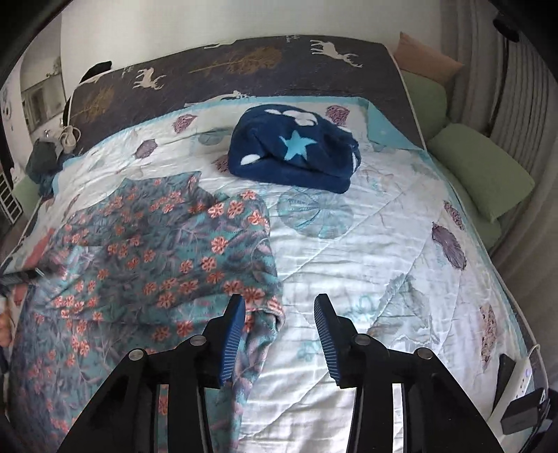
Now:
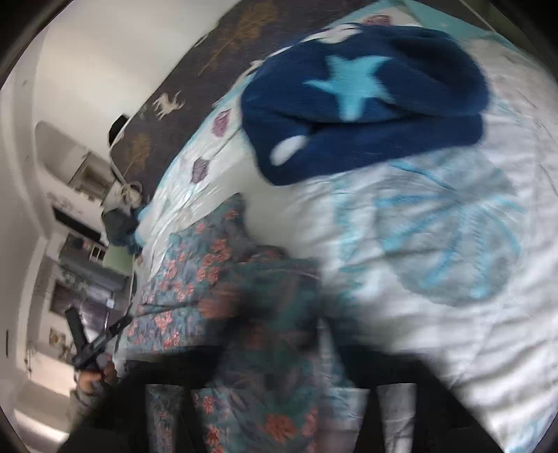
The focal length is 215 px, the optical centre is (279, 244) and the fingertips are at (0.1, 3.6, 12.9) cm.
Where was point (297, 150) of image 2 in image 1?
[253, 162]
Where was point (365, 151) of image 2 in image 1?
[283, 176]
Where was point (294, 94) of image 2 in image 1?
[272, 137]
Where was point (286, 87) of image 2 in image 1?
[270, 132]
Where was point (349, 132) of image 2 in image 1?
[280, 164]
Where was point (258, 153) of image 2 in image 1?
[233, 155]
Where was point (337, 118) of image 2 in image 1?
[281, 156]
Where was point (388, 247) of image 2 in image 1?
[281, 213]
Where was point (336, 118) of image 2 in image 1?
[281, 156]
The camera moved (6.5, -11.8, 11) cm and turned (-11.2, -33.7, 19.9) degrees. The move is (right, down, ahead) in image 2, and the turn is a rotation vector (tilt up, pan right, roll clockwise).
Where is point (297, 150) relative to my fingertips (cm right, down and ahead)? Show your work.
In image 1: (253, 162)
Lens distortion: small
With the camera's turn undone = (253, 162) rotated by (11.2, 33.7, -19.9) degrees = (347, 93)
Shift in y = 93 - 150 = -57 px
Pixels from centre = 93 - 244 = -151 px
Depth = (focal length × move down - pixels from centre × move ahead) / shift = (215 × (-11.8) - (-151) × 11) / (-57) = (-2537 - (-1661)) / (-57) = -876 / (-57) = 15.4 cm
Right of the camera ≈ 1.4 cm
Down from the camera ≈ -7.3 cm
Offset = (right, down, depth) - fingertips = (1.4, -7.3, 15.4) - (0.1, 3.6, 12.9) = (1.3, -10.9, 2.5) cm
Between the fingers? no
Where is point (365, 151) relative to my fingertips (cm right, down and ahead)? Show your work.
In image 1: (283, 176)
Lens distortion: too large to triangulate
Depth by eye ≈ 13.8 cm
Right of the camera ≈ 6.2 cm
Down from the camera ≈ -6.8 cm
Offset = (right, down, depth) - fingertips = (6.2, -6.8, 13.8) - (0.1, 3.6, 12.9) = (6.1, -10.4, 0.9) cm
Between the fingers? no
